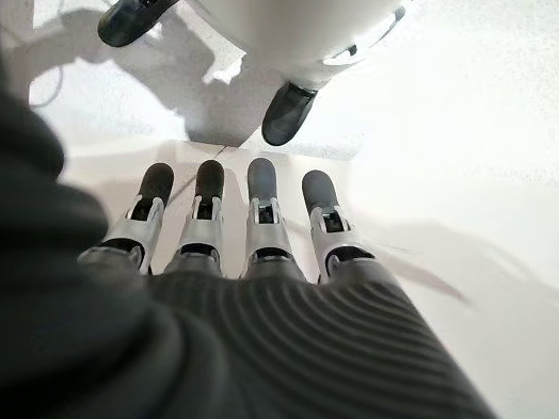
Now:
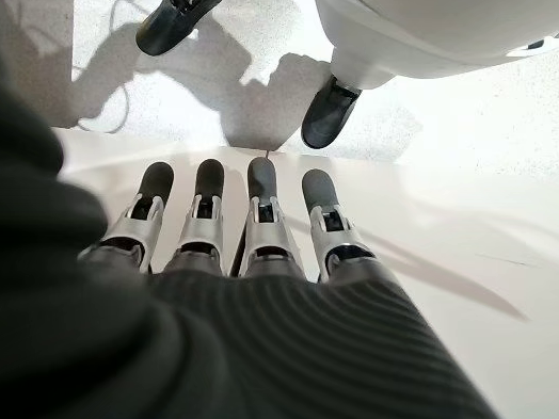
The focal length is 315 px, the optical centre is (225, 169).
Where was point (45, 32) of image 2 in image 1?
[4, 17]
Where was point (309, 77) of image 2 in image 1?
[270, 75]
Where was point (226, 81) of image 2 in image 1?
[189, 77]
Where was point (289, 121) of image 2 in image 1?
[250, 118]
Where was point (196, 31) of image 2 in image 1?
[159, 25]
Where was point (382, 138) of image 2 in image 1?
[338, 137]
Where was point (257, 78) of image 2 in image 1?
[220, 75]
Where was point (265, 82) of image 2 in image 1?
[227, 79]
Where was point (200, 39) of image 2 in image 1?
[162, 34]
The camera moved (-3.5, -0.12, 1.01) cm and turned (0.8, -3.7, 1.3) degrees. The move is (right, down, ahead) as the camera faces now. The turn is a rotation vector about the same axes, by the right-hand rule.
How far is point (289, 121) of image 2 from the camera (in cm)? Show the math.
Match in image 1: (250, 118)
Lens distortion: small
With the camera's turn undone = (250, 118) rotated by (-0.8, 3.7, -1.3) degrees = (269, 121)
Disparity in x = 269 - 289 = -20 px
Pixels from centre = 269 - 225 = 44 px
Depth = (focal length · move right - pixels from centre · move ahead) / disparity = (315 · (-3.5) - 44 · 1.01) / (-20) = (-1102.5 - 44.44) / (-20) = -1146.94 / (-20) = 57.3 cm
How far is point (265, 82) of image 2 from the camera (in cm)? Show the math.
Match in image 1: (227, 79)
Lens distortion: small
With the camera's turn undone = (227, 79) rotated by (-0.8, 3.7, -1.3) degrees = (245, 83)
Disparity in x = 245 - 265 = -20 px
Pixels from centre = 245 - 225 = 20 px
Depth = (focal length · move right - pixels from centre · move ahead) / disparity = (315 · (-3.5) - 20 · 1.01) / (-20) = (-1102.5 - 20.2) / (-20) = -1122.7 / (-20) = 56.1 cm
